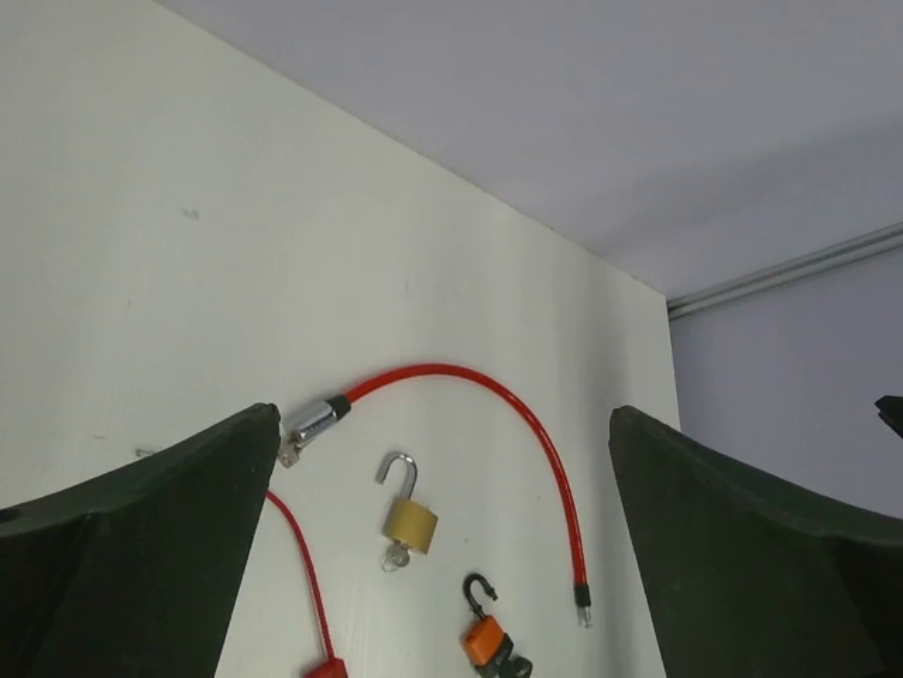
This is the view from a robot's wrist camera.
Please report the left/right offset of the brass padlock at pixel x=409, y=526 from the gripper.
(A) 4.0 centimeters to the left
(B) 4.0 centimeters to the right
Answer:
(A)
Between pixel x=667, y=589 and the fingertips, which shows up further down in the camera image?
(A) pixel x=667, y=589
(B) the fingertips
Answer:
(A)
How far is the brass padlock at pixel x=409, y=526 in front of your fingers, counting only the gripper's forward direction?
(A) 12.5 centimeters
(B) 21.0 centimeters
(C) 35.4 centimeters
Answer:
(A)
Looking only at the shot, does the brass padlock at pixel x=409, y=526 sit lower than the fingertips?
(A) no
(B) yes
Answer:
(B)
